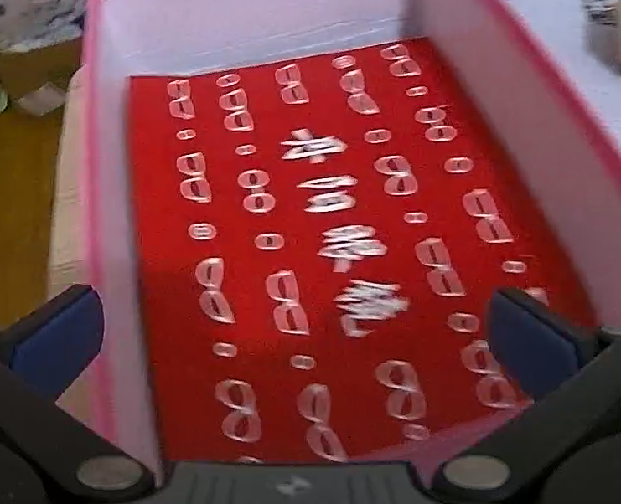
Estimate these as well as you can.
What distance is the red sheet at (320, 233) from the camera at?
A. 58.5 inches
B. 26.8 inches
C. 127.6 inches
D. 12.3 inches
D.

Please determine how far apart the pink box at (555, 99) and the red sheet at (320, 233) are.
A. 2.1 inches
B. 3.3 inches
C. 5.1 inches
C.

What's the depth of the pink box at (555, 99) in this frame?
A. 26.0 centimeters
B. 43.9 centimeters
A.

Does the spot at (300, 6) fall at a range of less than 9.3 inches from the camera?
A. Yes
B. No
B.

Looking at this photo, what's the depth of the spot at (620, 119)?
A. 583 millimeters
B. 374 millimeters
B.

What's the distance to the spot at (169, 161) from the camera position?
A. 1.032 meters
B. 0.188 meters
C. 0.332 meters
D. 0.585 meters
C.

